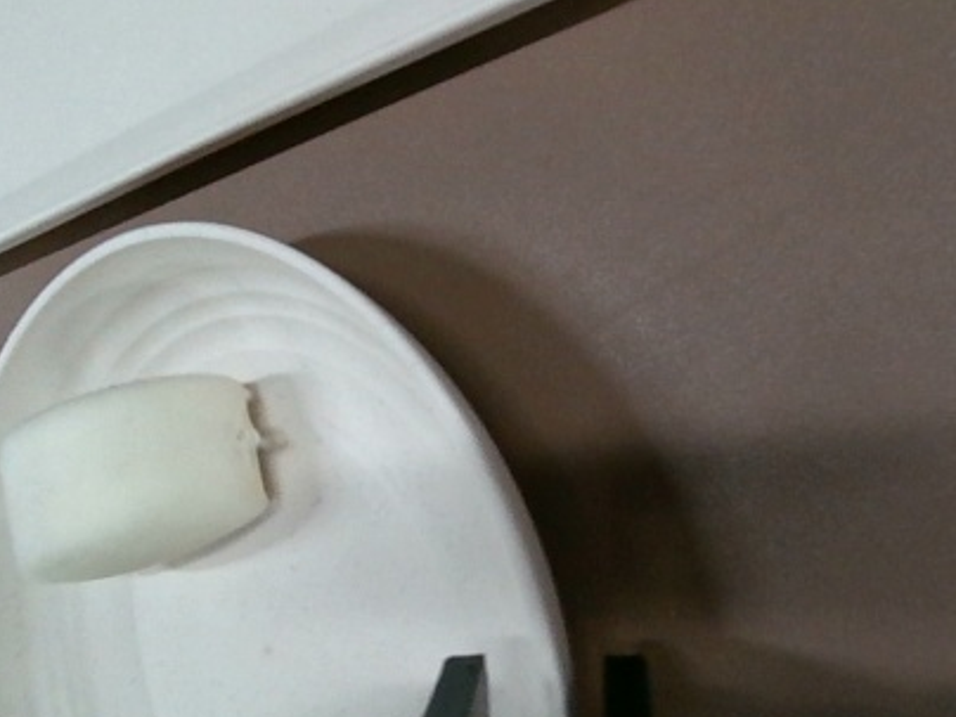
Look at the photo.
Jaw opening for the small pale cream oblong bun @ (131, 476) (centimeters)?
I'd put it at 5.2cm.
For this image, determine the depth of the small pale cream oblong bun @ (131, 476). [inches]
It's about 7.2in away.
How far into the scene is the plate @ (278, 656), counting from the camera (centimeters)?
Roughly 19.7cm.
